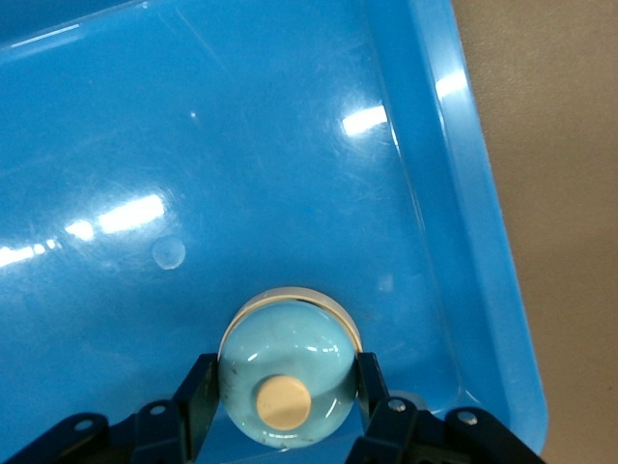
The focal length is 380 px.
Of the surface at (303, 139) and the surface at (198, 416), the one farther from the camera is the surface at (303, 139).
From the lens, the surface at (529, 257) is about 172 millimeters away.
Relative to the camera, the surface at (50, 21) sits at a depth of 160 millimeters.
